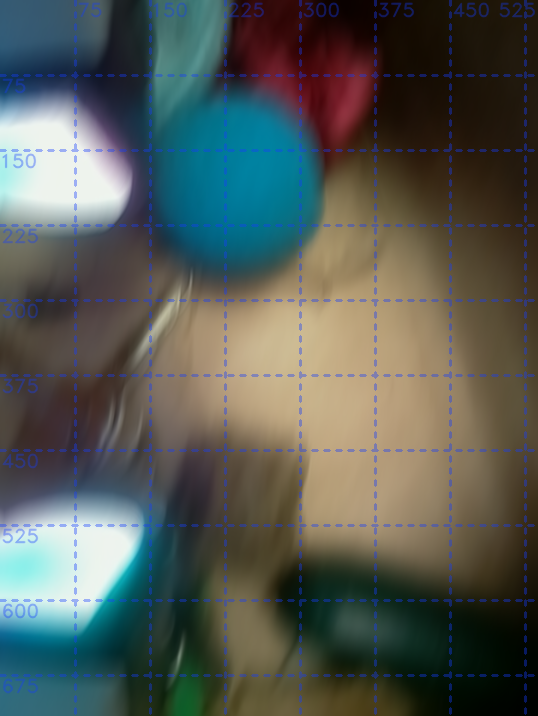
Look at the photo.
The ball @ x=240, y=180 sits 8cm from the camera.
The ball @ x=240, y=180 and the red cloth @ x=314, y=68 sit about 4cm from each other.
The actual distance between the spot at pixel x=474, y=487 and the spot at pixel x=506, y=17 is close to 11cm.
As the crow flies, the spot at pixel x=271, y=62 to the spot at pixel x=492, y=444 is 11cm.
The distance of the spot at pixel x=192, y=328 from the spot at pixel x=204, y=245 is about 3cm.
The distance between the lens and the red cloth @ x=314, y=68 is 9cm.
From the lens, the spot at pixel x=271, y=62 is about 9cm away.
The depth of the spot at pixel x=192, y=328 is 10cm.
